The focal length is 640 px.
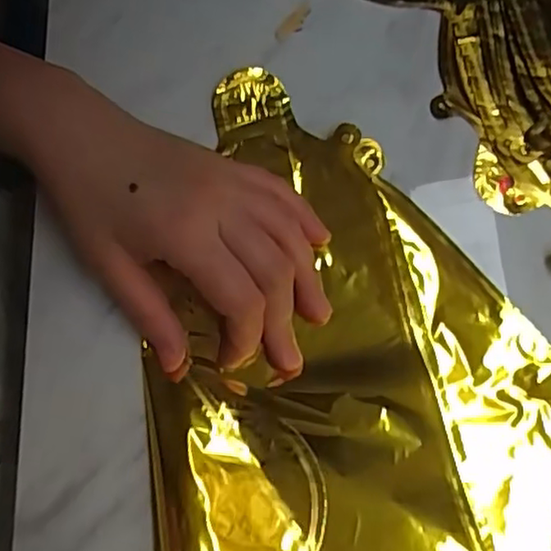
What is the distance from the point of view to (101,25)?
373 millimetres

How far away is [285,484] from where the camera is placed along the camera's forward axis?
0.31 m

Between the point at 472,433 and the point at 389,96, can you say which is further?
the point at 389,96

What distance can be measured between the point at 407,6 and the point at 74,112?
213mm

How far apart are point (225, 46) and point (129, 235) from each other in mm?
148

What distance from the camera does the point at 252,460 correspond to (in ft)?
1.02

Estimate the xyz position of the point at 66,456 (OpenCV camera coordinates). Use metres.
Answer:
(-0.102, 0.089, 0.315)

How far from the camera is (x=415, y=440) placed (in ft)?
1.04

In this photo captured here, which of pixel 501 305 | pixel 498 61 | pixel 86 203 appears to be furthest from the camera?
pixel 498 61

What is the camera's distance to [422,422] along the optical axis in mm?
318

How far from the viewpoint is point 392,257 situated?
343 millimetres

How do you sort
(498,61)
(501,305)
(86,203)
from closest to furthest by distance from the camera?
(86,203) → (501,305) → (498,61)

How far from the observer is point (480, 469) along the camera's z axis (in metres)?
0.32

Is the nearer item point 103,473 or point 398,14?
point 103,473

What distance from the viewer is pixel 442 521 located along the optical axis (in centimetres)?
31.0

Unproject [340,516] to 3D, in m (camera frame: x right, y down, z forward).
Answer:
(0.030, 0.113, 0.311)

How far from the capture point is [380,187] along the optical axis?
354 mm

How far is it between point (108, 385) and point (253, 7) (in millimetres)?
236

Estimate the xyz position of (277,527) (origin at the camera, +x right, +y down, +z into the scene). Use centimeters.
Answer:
(0.1, 11.5, 30.3)

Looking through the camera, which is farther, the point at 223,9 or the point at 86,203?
the point at 223,9

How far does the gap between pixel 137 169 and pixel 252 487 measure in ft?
0.51

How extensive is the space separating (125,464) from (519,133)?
0.27m

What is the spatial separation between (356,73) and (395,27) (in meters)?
0.04
